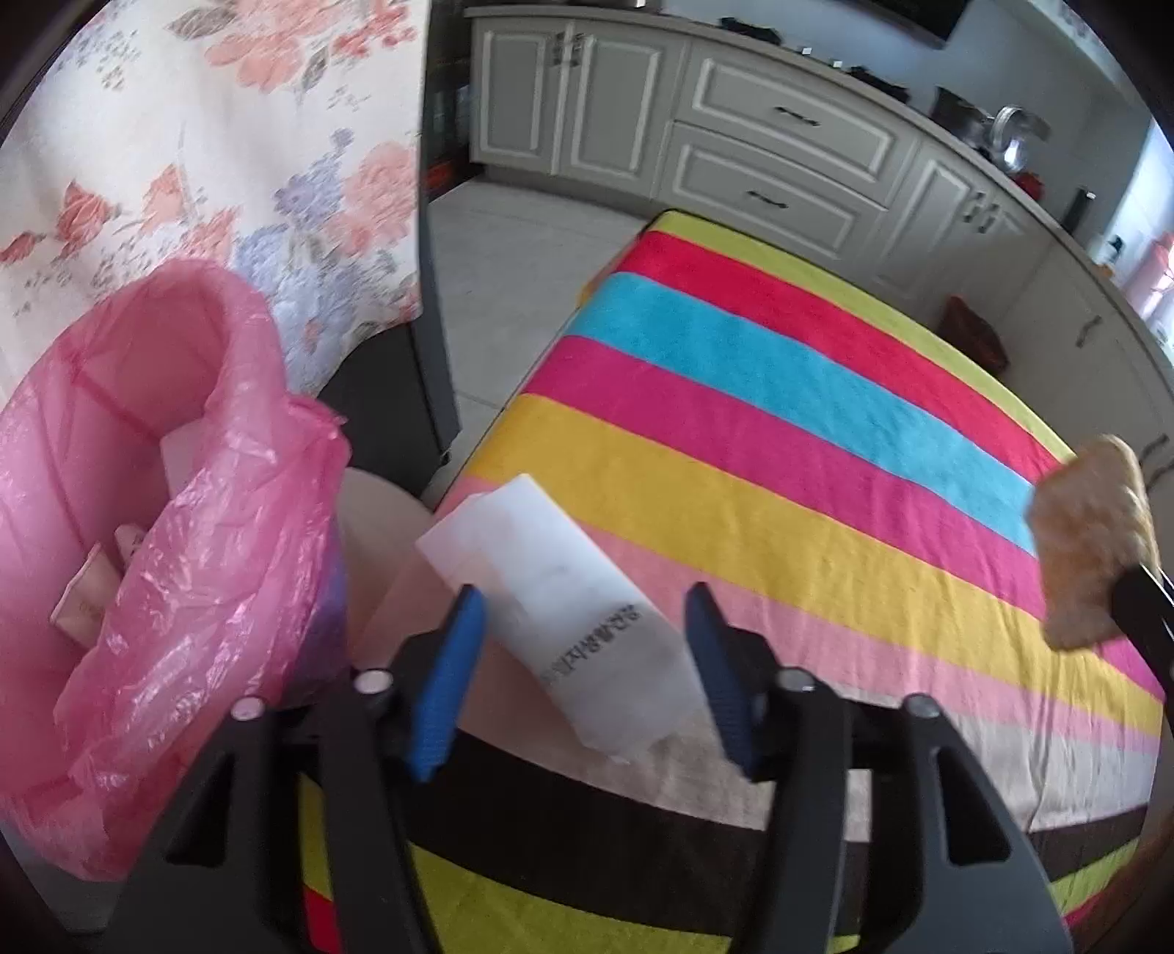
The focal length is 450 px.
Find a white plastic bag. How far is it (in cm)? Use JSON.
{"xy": [605, 654], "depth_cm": 12.5}
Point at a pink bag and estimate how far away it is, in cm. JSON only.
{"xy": [210, 614], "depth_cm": 6.5}
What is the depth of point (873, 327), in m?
0.26
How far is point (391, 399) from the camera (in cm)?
58.2
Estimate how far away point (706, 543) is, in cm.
16.6
